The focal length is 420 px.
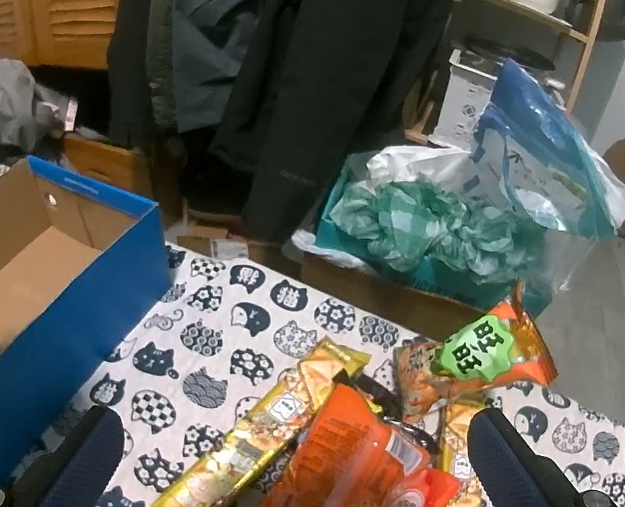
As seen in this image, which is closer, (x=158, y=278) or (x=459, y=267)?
(x=158, y=278)

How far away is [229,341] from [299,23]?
385 mm

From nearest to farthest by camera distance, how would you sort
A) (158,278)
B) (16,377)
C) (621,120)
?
(16,377)
(158,278)
(621,120)

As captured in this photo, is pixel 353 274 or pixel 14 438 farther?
pixel 353 274

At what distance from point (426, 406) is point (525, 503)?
0.285m

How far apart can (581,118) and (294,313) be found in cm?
91.8

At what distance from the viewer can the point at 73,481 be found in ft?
0.231

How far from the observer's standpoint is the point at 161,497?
0.830ft

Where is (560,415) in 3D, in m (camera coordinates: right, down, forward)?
(0.261, 0.162, 0.353)

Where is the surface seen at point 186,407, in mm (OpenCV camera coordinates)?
(-110, 132, 332)

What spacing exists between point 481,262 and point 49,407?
49.2 cm

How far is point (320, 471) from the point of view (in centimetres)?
24.1

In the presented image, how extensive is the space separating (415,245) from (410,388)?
7.68 inches

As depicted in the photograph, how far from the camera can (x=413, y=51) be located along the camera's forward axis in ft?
1.887

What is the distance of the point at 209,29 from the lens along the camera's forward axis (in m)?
0.588

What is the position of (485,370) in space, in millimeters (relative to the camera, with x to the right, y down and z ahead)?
(132, 86, 287)

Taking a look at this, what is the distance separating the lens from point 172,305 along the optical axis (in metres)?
0.406

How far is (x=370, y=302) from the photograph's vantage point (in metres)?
0.603

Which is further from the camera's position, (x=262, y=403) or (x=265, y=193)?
(x=265, y=193)

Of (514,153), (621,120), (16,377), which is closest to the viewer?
(16,377)

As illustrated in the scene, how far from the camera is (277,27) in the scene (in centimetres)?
57.0

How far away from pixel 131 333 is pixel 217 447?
0.162 meters

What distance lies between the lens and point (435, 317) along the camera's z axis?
586 mm
